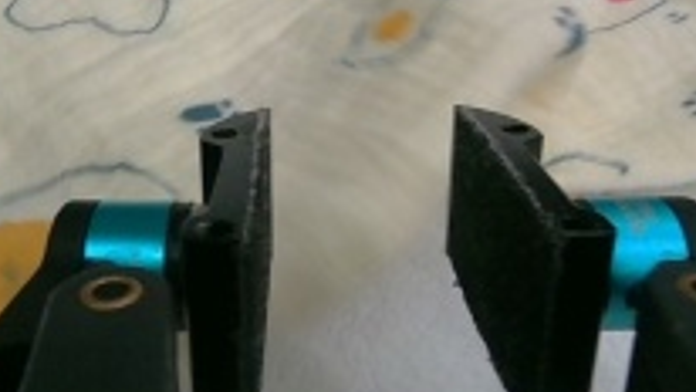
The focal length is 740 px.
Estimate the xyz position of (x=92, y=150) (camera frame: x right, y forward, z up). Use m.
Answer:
(-0.063, 0.177, 0.011)

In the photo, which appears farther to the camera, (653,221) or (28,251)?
(28,251)

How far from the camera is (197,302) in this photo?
76mm

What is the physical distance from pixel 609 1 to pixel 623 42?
0.65 inches

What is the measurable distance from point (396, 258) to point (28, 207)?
0.09 meters

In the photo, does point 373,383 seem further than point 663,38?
No

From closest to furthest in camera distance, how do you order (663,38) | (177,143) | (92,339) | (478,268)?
(92,339)
(478,268)
(177,143)
(663,38)

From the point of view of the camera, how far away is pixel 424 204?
0.574 ft

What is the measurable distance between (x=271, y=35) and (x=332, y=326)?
0.09m

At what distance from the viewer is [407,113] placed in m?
0.18

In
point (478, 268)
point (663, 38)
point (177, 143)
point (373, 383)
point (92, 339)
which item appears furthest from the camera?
point (663, 38)

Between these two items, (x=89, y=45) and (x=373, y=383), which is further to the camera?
(x=89, y=45)

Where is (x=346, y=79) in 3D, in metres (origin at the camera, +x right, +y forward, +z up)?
(-0.001, 0.191, 0.031)

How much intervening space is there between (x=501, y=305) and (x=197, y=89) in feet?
0.41

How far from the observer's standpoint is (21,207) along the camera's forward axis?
0.548 ft

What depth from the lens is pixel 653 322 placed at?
6.8cm

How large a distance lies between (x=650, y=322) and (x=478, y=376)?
92 millimetres

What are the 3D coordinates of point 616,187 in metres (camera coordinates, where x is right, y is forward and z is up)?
(0.064, 0.181, 0.002)

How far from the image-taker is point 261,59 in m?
0.20

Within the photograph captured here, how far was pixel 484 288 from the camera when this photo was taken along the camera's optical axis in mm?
91

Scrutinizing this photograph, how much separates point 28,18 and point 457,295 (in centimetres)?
13.9

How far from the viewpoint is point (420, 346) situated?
0.521 ft

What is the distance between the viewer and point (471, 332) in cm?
16.1
